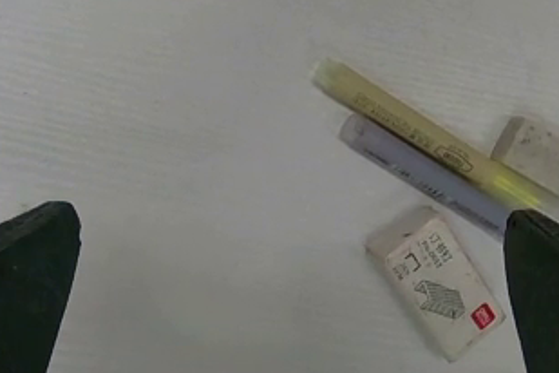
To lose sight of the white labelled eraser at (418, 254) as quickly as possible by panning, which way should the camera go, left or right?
left
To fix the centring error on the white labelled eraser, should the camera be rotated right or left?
right
